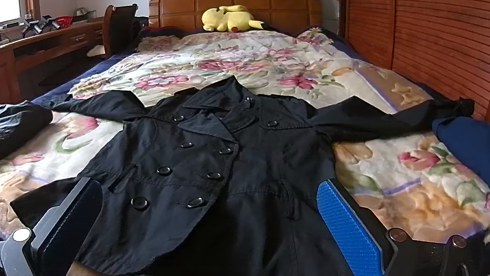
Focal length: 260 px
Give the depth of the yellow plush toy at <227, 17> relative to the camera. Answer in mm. Approx. 1837 millimetres
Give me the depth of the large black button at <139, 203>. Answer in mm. Approx. 350 millimetres
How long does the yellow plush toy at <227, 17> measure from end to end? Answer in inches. Approx. 14.7 inches
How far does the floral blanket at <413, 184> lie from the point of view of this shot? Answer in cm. Approx. 31.4 centimetres
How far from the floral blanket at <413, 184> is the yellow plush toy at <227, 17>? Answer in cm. Approx. 172.5 centimetres
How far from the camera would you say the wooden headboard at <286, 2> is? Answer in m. Approx. 1.893 metres
